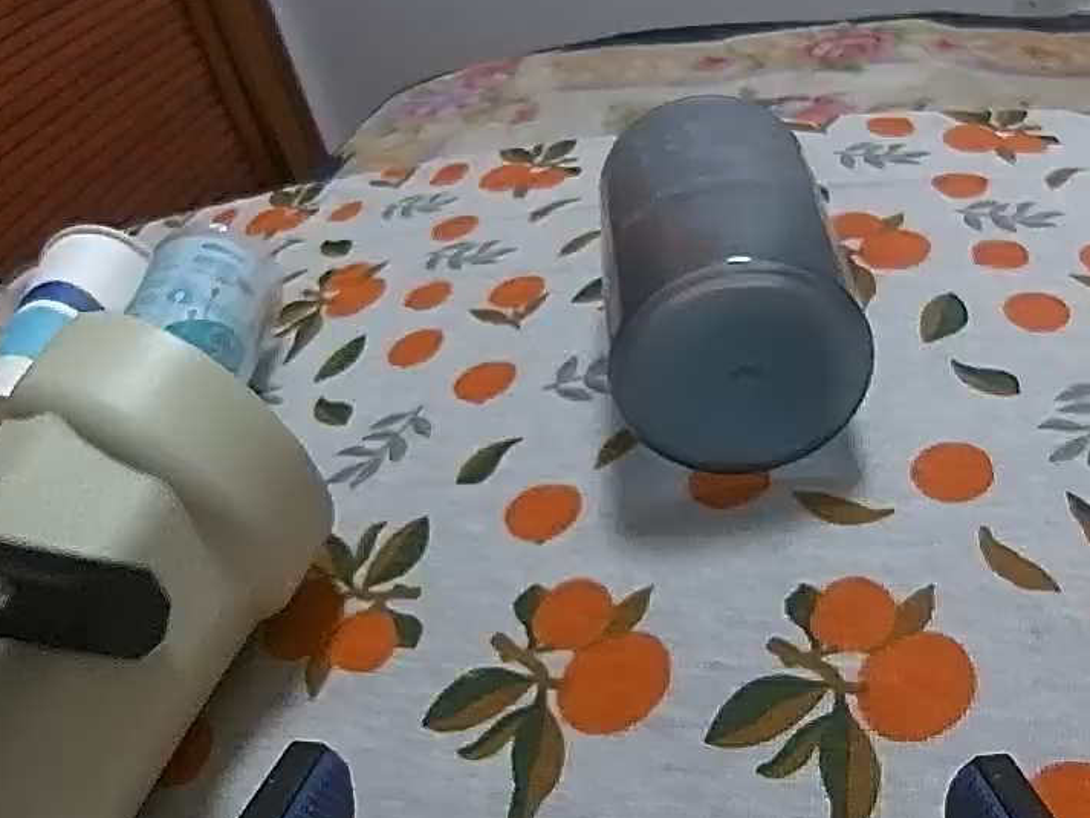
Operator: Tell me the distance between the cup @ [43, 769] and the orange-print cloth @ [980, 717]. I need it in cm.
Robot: The real-world distance between the cup and the orange-print cloth is approximately 19.1 centimetres.
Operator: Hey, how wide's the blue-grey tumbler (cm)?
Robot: The breadth of the blue-grey tumbler is about 5.8 centimetres.
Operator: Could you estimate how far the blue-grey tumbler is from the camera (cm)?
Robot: The blue-grey tumbler has a depth from the camera of 20.6 centimetres.
